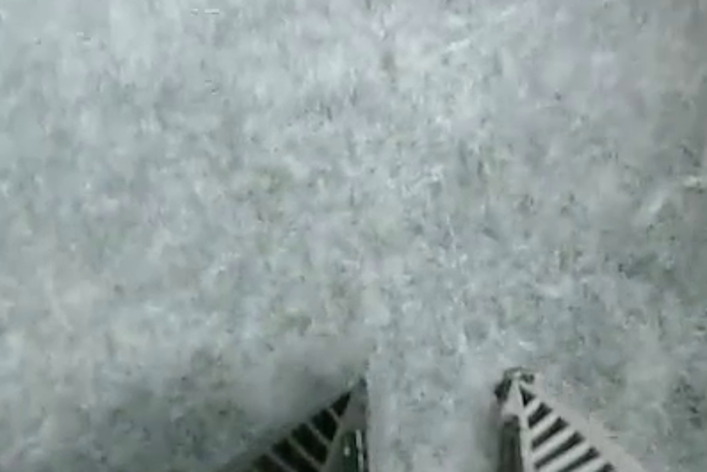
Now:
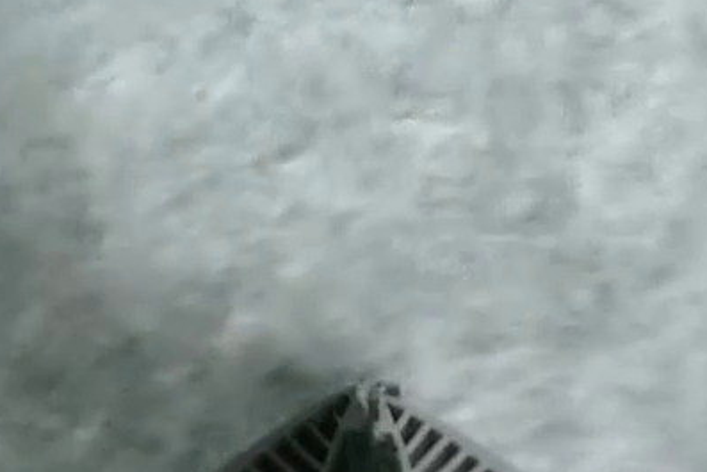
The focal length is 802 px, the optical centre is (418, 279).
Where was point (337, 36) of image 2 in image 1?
[216, 402]
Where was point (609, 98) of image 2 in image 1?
[430, 445]
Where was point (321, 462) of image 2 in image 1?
on the gripper
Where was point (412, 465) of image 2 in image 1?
on the gripper
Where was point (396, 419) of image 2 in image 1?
on the gripper
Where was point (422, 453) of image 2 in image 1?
on the gripper
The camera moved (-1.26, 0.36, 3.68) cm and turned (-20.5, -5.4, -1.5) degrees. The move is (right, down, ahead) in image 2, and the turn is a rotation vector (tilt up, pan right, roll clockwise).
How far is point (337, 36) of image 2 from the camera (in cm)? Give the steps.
In image 1: (216, 402)
Lens distortion: small
Corrected for the turn = (216, 402) rotated by (20.5, 5.4, 1.5) degrees = (294, 108)
Parallax in y = 108 − 36 = 72 px
Pixels from centre = 108 − 279 = -171 px
Depth = (focal length × move down − pixels from centre × move ahead) / parallax = (802 × 0.36 − (-171) × 3.68) / 72 = (288.72 − (-629.28)) / 72 = 918 / 72 = 12.8 cm
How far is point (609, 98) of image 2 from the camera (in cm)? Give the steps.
In image 1: (430, 445)
Lens distortion: small
Corrected for the turn = (430, 445) rotated by (20.5, 5.4, 1.5) degrees = (506, 156)
Parallax in x = 506 − 609 = -103 px
Pixels from centre = 506 − 418 = 88 px
Depth = (focal length × move right − pixels from centre × move ahead) / parallax = (802 × (-1.26) − 88 × 3.68) / (-103) = (-1010.52 − 323.84) / (-103) = -1334.36 / (-103) = 13.0 cm
